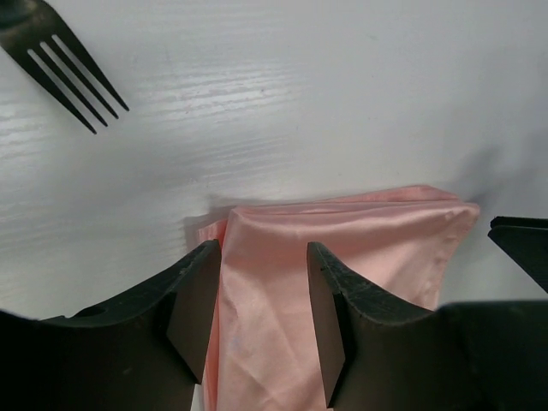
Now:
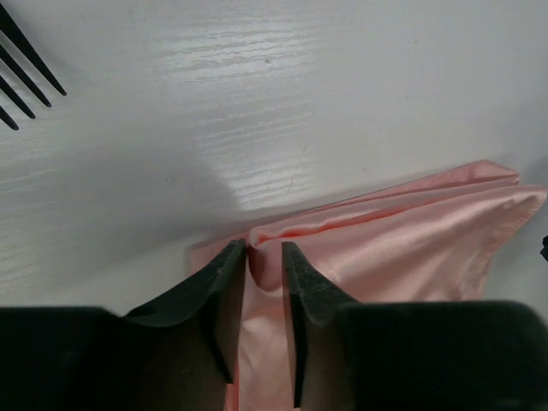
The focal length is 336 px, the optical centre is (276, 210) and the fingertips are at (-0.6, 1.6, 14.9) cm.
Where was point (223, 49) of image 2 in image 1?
[231, 81]
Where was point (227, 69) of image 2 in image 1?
[233, 96]
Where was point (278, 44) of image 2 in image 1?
[271, 79]
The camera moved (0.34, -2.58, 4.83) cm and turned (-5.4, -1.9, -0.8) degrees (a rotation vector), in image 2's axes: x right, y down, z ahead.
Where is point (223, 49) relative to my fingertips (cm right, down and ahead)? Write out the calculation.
Same point in image 1: (231, 81)
Lens distortion: small
With the camera's turn undone = (231, 81) rotated by (5.4, 1.9, 0.8) degrees = (243, 43)
Parallax in x = 243 - 223 = 20 px
Pixels from centre = 243 - 276 = -33 px
Depth = (focal length * move right - pixels from centre * move ahead) / parallax = (336 * 0.34 - (-33) * 4.83) / 20 = (114.24 - (-159.39)) / 20 = 273.63 / 20 = 13.7 cm
Right of the camera = (x - centre x) * depth / focal length = (223 - 276) * 13.7 / 336 = -2.2 cm
Down from the camera = (y - centre y) * depth / focal length = (49 - 210) * 13.7 / 336 = -6.6 cm
From the fingertips = (right, down, depth) - fingertips = (-2.2, -6.6, 13.7) - (-0.6, 1.6, 14.9) = (-1.6, -8.2, -1.2) cm
If I closed now, would that point be between the fingertips? no
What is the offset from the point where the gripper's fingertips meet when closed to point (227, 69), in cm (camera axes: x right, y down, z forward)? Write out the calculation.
Same point in image 1: (233, 96)
Lens distortion: small
With the camera's turn undone = (233, 96) rotated by (5.4, 1.9, 0.8) degrees = (245, 59)
Parallax in x = 245 - 227 = 18 px
Pixels from centre = 245 - 276 = -31 px
Depth = (focal length * move right - pixels from centre * move ahead) / parallax = (336 * 0.34 - (-31) * 4.83) / 18 = (114.24 - (-149.73)) / 18 = 263.97 / 18 = 14.7 cm
Right of the camera = (x - centre x) * depth / focal length = (227 - 276) * 14.7 / 336 = -2.1 cm
Down from the camera = (y - centre y) * depth / focal length = (69 - 210) * 14.7 / 336 = -6.2 cm
From the fingertips = (right, down, depth) - fingertips = (-2.1, -6.2, 14.7) - (-0.6, 1.6, 14.9) = (-1.5, -7.8, -0.2) cm
If I closed now, would that point be between the fingertips? no
